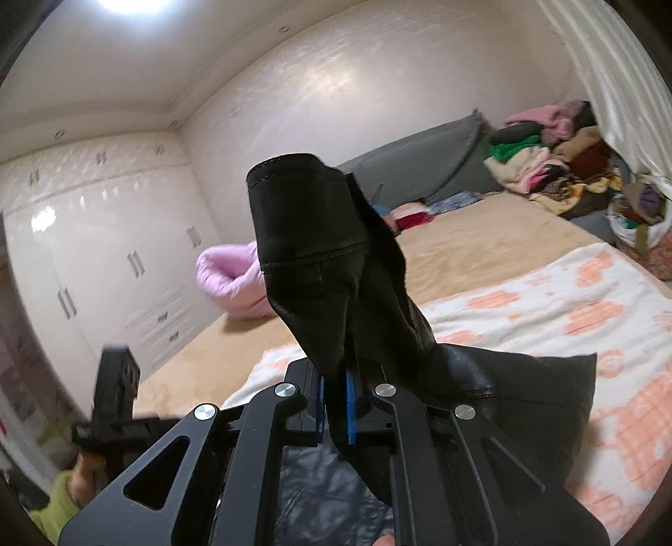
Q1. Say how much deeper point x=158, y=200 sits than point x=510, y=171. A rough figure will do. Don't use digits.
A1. Ninety-six centimetres.

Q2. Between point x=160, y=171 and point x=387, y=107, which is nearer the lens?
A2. Point x=387, y=107.

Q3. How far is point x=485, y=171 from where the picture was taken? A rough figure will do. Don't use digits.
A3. One hundred fifty-six centimetres.

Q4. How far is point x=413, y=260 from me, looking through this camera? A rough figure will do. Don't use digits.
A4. One hundred four centimetres.

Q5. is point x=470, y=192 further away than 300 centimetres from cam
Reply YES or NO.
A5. NO.

